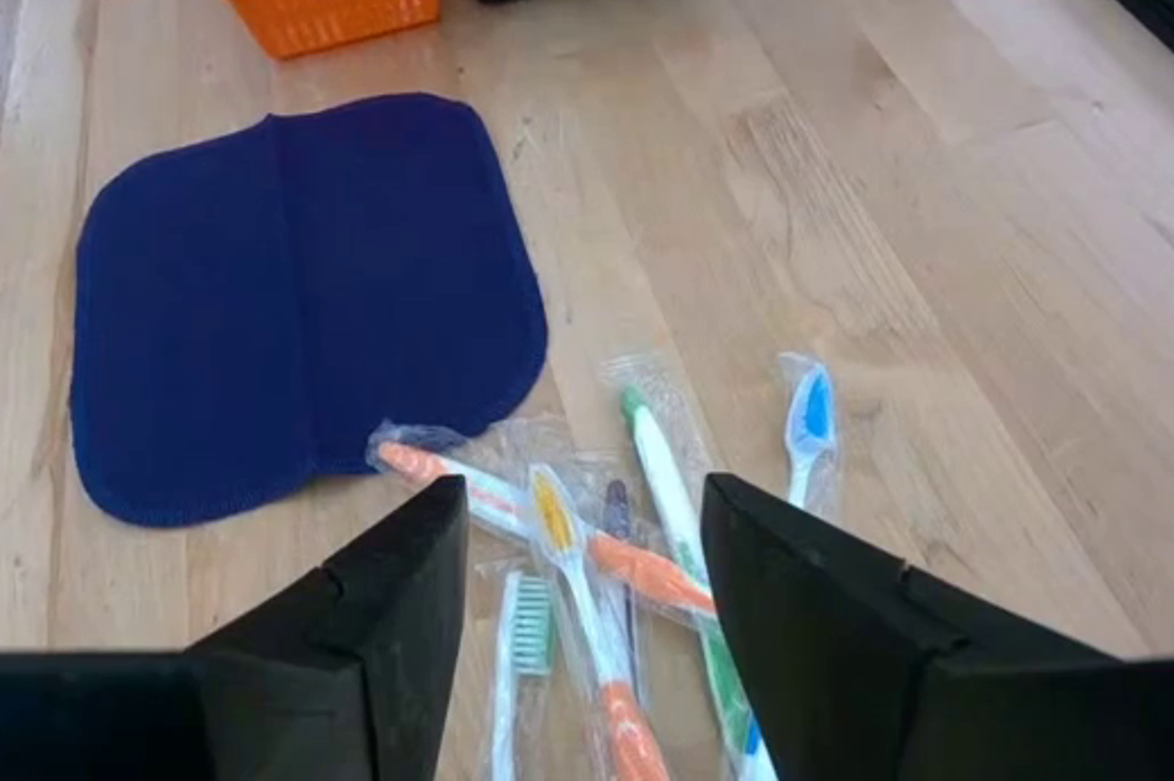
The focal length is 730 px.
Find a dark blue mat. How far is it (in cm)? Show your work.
Location: (294, 296)
Edges: (70, 372), (520, 232)
Apparent size = √((520 − 70)² + (372 − 232)²) = 471 px
Actual size ≈ 19.0 cm
Distance from the camera = focal length × actual size / apparent size = 730 × 19.0 / 471 = 29.4 cm
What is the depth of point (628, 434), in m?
0.25
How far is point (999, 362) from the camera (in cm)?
25.2
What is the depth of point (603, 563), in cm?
23.1
